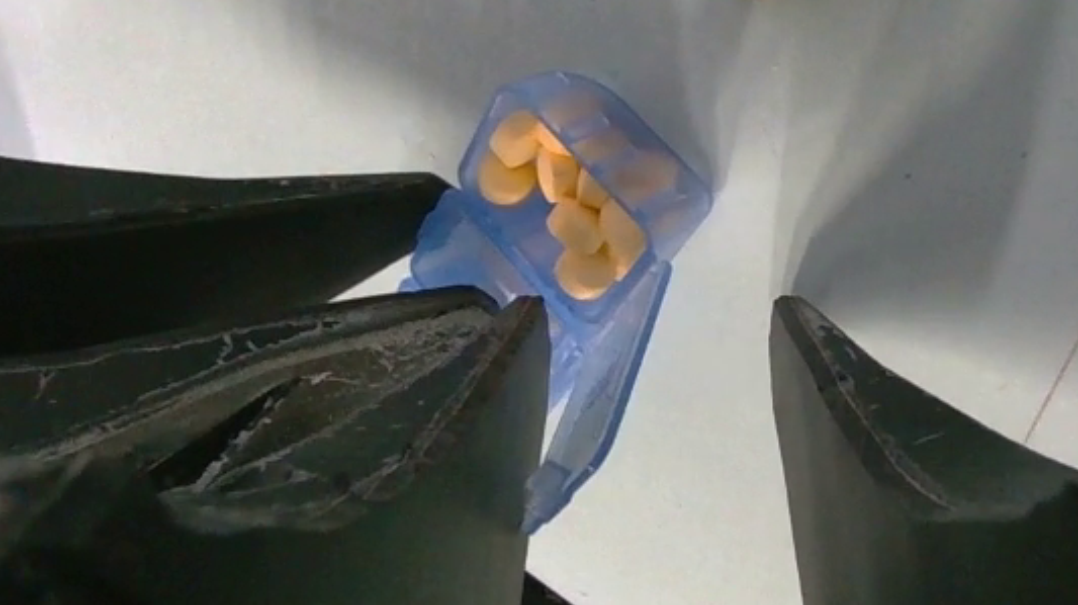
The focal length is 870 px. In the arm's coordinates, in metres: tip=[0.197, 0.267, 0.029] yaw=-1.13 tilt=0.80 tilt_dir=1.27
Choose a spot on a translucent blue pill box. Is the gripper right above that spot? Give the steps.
Translucent blue pill box: pixel (492, 247)
Spot straight below the gripper: (709, 284)
Gap right in the image ≈ -0.031 m
Gap up in the image ≈ 0.007 m
Image right, in the arm's axes = (cos(yaw), sin(yaw)) = (cos(-1.13), sin(-1.13)) = (0.427, -0.904)
Image up, in the arm's axes = (-sin(yaw), cos(yaw)) = (0.904, 0.427)
Move = gap right · image right + gap up · image up = -0.031 · (0.427, -0.904) + 0.007 · (0.904, 0.427) = (-0.007, 0.031) m
Goal = tip + move = (0.197, 0.267) + (-0.007, 0.031) = (0.190, 0.298) m
Distance to move = √((-0.007)² + 0.031²) = 0.032 m
Lined up (within 0.02 m)? 0.032 ≥ 0.02, so no
